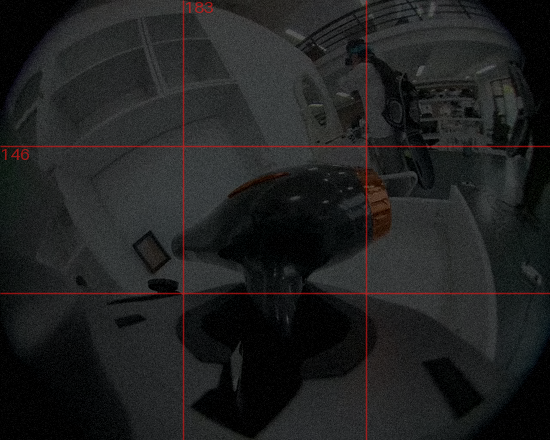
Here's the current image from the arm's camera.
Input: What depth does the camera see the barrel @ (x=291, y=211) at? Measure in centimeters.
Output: 7.1 centimeters
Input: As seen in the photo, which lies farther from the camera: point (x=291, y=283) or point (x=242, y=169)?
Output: point (x=242, y=169)
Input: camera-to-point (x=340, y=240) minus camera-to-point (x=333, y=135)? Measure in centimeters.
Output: -116.3 centimeters
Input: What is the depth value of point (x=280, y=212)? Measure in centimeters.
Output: 7.2 centimeters
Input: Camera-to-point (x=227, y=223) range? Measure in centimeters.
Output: 8.8 centimeters
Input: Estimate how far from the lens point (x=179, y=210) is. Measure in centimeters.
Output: 51.0 centimeters
